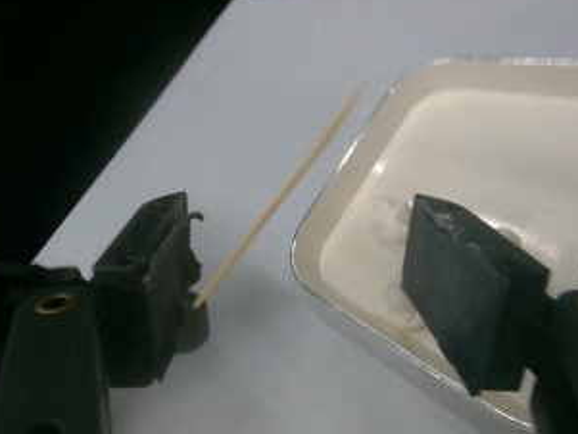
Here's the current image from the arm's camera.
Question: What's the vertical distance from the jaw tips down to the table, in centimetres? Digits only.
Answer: 10.8

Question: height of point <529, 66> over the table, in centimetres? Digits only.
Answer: 1.8

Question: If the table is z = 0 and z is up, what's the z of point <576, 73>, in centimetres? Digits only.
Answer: 1.6

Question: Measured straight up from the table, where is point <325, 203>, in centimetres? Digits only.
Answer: 1.5

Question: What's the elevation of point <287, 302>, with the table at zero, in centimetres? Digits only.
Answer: 0.0

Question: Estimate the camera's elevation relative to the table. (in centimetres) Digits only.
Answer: 18.9

